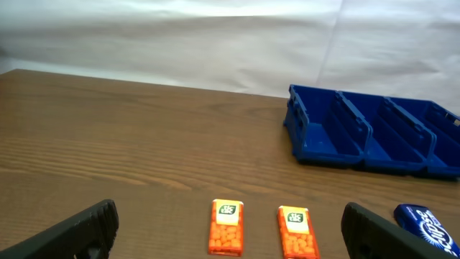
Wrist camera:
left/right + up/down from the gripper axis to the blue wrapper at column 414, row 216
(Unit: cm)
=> 22.6 cm right, 15.0 cm down.
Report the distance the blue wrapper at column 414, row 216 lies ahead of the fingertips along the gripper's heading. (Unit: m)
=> 0.152 m.
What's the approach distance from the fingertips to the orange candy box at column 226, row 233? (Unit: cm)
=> 11.1 cm.
